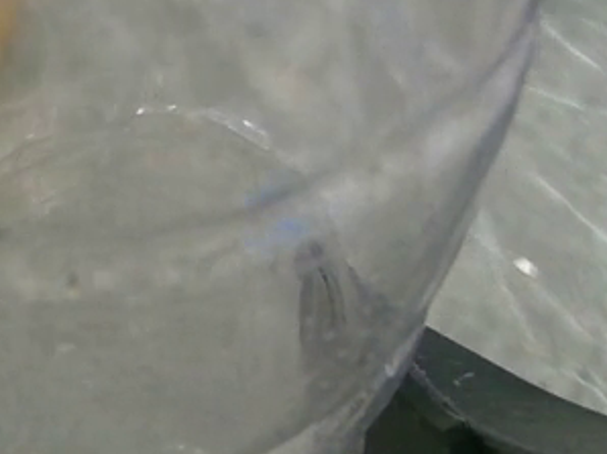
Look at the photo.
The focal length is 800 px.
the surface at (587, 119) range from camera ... 49.6 centimetres
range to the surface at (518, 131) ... 48.6 centimetres
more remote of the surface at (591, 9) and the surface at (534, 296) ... the surface at (591, 9)
